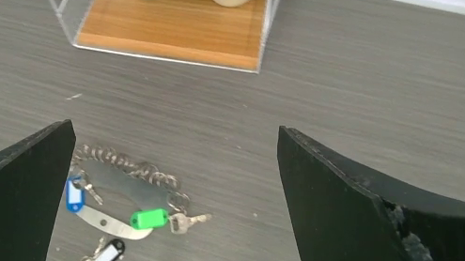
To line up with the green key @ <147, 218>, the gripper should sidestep left.
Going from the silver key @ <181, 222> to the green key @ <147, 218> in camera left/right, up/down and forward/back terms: 42 mm to the left, 5 mm up and 1 mm back.
